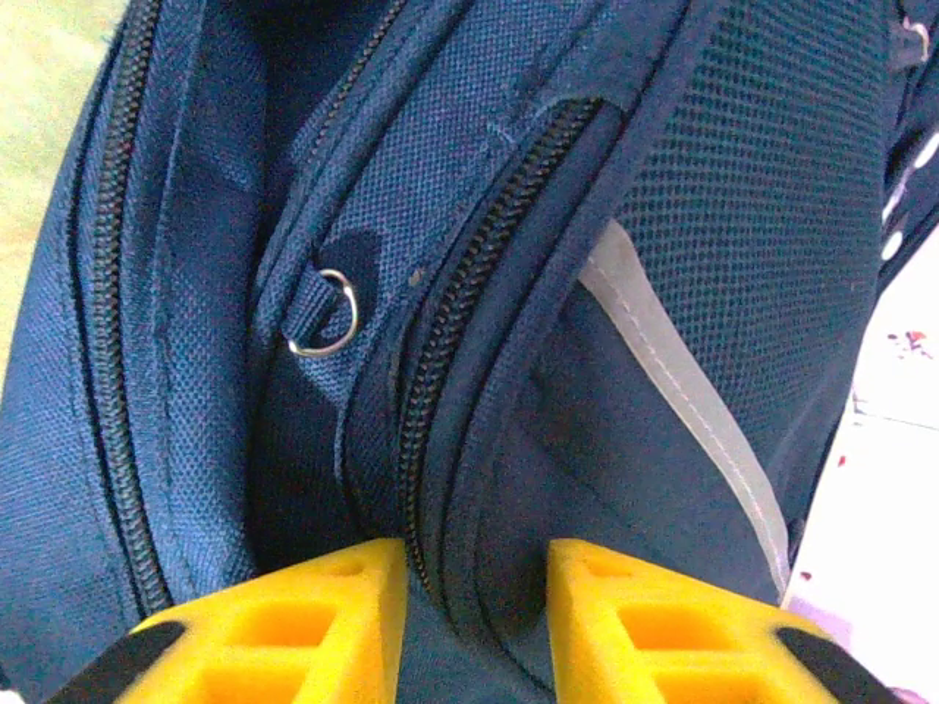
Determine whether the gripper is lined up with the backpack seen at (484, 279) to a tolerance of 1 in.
No
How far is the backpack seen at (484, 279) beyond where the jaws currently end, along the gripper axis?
Roughly 9 mm
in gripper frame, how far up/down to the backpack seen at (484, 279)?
41 mm up
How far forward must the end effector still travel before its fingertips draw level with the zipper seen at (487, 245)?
Roughly 11 mm
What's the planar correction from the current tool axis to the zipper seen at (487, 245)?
1 mm right, 45 mm up
